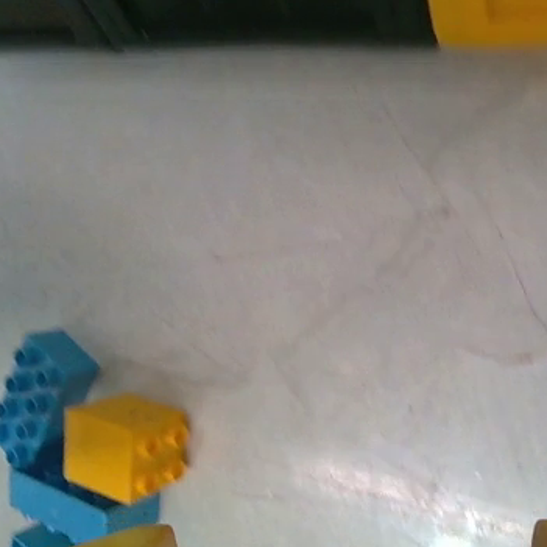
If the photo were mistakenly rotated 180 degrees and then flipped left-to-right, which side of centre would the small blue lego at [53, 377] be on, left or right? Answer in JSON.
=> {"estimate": "left"}
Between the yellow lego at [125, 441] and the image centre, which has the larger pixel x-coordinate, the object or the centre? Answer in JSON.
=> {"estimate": "the centre"}
